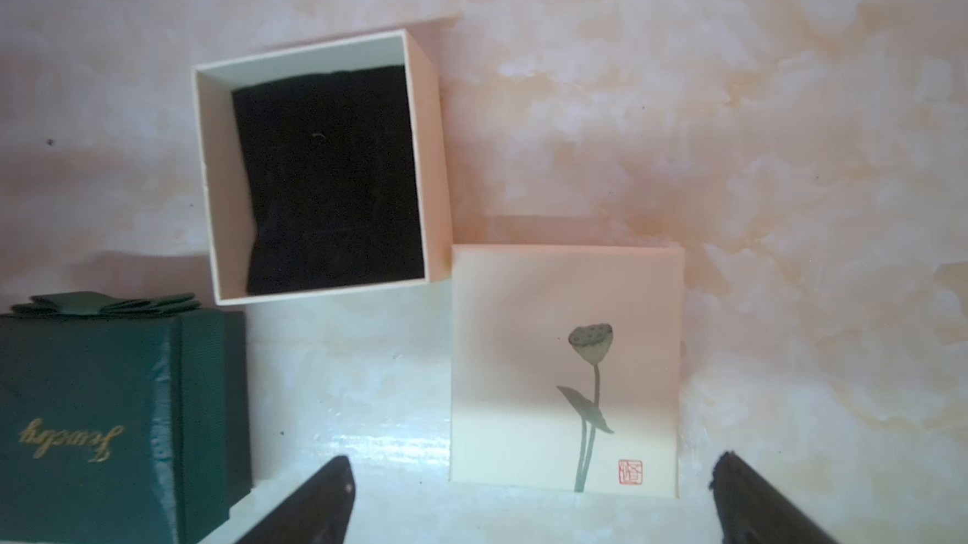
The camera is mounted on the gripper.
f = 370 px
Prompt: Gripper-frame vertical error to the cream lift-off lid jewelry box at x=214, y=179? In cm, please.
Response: up: 5.2

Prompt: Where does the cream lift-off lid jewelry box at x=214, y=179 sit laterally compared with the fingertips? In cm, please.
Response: left: 12.6

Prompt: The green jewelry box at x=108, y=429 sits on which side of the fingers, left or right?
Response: left

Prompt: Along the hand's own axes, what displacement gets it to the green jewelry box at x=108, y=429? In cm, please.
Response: left: 15.9, then down: 2.4, then forward: 3.5

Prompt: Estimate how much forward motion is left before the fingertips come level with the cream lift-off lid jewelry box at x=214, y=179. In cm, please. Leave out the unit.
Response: 8.2

